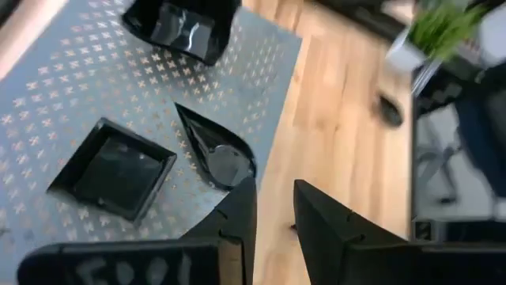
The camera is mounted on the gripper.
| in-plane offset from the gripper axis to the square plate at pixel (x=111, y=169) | left by 12 cm, down by 3 cm |
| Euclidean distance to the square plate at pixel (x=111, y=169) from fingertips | 15 cm |
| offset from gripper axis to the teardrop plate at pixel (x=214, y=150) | left by 5 cm, down by 3 cm |
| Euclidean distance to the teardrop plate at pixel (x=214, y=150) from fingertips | 13 cm |
